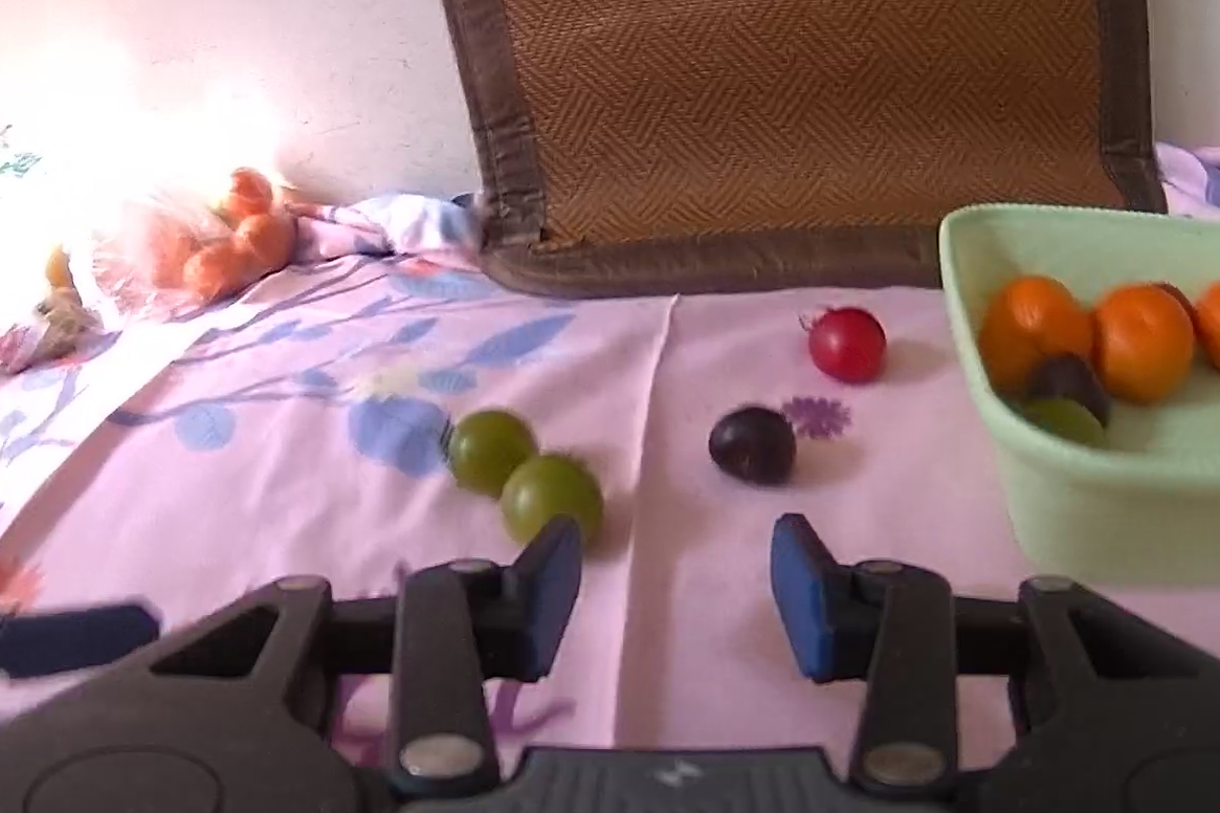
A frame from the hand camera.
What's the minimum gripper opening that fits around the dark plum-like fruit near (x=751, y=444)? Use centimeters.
around 2.5 cm

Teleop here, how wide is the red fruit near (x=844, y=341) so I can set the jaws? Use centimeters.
around 2.7 cm

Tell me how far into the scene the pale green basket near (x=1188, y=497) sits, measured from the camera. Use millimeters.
around 142 mm

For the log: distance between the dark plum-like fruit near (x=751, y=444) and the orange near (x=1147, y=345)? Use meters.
around 0.136 m

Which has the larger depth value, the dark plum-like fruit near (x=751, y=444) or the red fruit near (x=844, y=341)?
the red fruit

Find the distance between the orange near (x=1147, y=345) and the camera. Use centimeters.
around 22.2 cm

